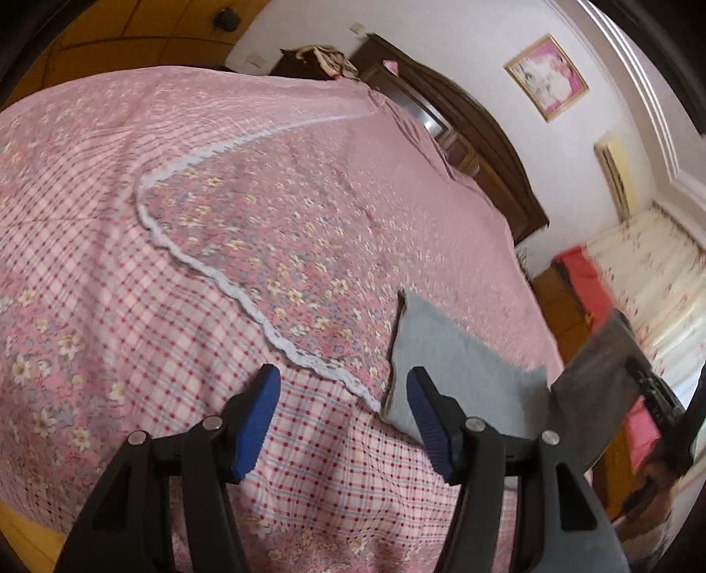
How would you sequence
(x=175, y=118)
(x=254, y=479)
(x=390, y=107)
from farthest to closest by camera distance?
(x=390, y=107)
(x=175, y=118)
(x=254, y=479)

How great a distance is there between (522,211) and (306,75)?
1967 millimetres

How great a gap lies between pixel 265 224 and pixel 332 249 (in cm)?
7.0

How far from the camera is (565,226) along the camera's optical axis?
1.871m

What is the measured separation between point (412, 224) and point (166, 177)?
15.12 inches

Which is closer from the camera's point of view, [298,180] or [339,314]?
[339,314]

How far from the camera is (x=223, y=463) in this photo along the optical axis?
59mm

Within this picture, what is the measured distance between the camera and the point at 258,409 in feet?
0.283

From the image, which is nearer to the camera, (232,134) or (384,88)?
(232,134)

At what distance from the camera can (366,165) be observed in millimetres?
485

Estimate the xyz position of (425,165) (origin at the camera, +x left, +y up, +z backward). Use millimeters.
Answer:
(-374, 615, -1109)

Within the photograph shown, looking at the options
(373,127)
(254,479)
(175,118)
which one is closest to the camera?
(254,479)

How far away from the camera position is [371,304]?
9.71 inches

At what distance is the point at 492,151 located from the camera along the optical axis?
5.458 feet

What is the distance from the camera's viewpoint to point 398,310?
27.0 centimetres

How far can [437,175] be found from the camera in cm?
121.0

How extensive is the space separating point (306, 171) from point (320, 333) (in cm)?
22.6

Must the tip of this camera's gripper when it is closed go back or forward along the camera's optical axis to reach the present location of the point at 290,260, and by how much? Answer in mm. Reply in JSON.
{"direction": "forward", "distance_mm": 84}

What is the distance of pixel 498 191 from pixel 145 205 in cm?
233.6

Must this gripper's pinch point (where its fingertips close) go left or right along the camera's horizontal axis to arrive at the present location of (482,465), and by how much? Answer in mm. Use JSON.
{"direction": "right", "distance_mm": 37}

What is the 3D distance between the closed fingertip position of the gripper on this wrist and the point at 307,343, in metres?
0.054

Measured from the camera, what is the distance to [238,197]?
213 mm

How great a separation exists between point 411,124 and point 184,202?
1651 millimetres

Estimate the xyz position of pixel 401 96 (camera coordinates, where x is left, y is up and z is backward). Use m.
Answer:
(-0.409, 1.447, -1.516)

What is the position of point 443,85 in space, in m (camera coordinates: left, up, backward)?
(-0.723, 1.551, -1.420)

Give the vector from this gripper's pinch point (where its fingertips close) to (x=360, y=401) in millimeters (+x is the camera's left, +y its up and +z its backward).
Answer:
(-11, -34, -43)

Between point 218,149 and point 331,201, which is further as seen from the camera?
point 331,201
